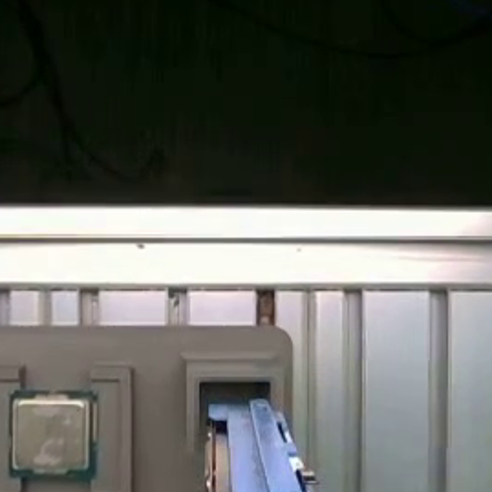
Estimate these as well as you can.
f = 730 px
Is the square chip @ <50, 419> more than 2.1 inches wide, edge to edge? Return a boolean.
False
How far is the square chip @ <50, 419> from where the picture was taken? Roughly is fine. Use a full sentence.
In this image, the depth of the square chip @ <50, 419> is roughly 12 inches.
